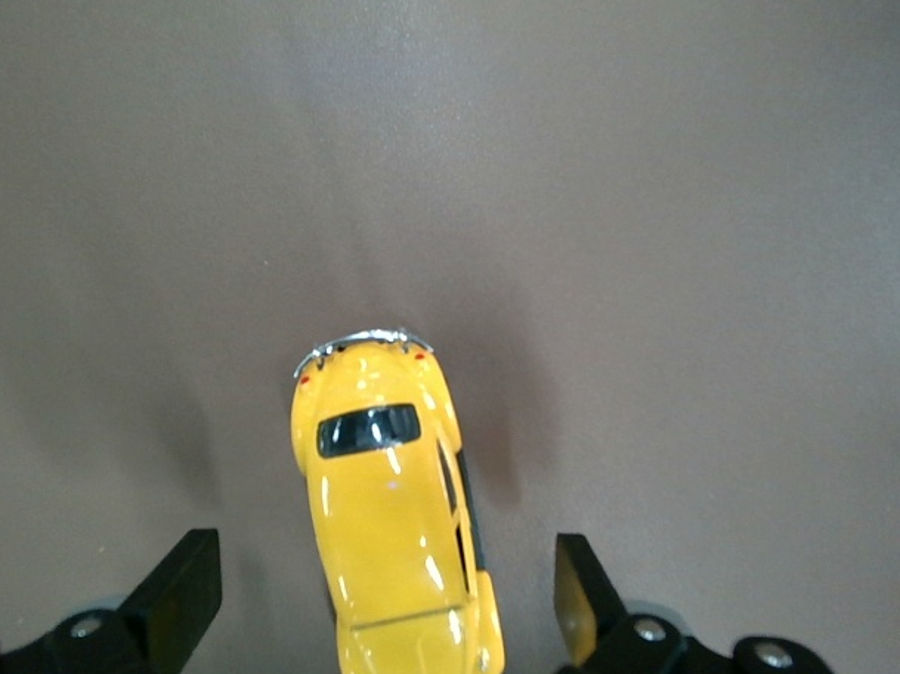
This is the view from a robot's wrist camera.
For a straight-on approach to the yellow beetle car at [393, 518], shift the end effector 0.001 metres right and 0.017 metres up.
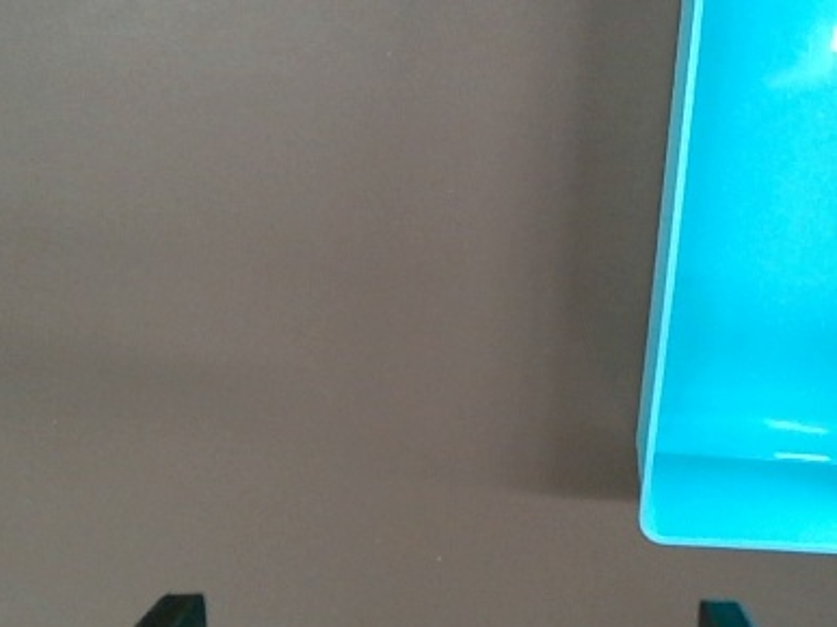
For a straight-on approach to the bin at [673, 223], shift the end effector 0.090 metres right and 0.075 metres up.
